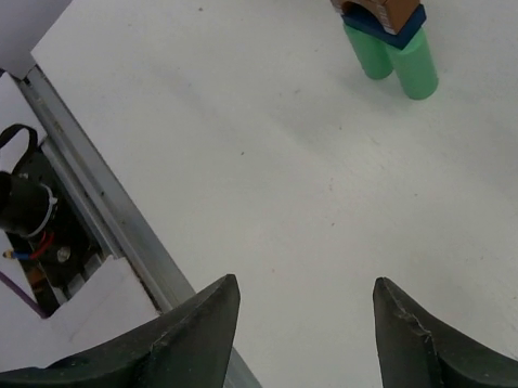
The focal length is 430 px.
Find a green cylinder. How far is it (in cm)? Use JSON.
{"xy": [413, 63], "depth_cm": 31.5}
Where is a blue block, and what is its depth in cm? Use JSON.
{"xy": [358, 17], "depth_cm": 30.7}
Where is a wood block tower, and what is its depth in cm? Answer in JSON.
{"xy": [379, 7], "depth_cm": 26.9}
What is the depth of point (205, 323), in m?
0.112
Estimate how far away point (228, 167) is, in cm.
42.0
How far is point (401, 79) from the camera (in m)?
0.342
